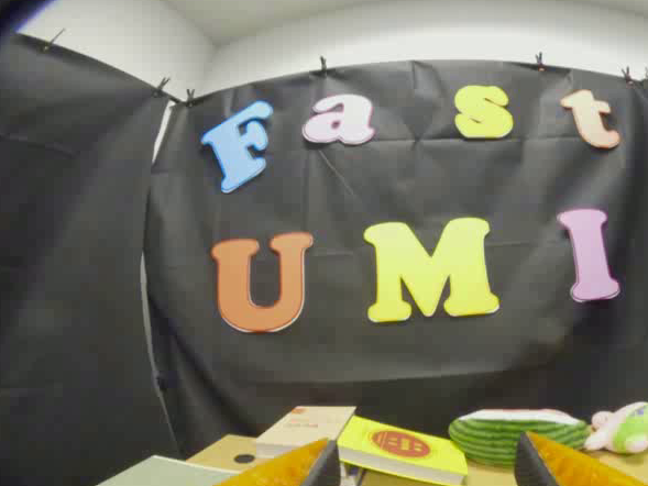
Query: Compute the depth of the point at (336, 162) in camera coordinates. Roughly is fine.
Result: 1103 mm
Query: i need the depth for the point at (464, 400)
Roughly is fine.
Result: 792 mm
Query: am i right that the point at (429, 485) is further from camera than the point at (377, 84)
(Y/N)
Result: N
Query: Estimate how far from the lens the point at (601, 220) is. Roughly is fine.
Result: 809 mm
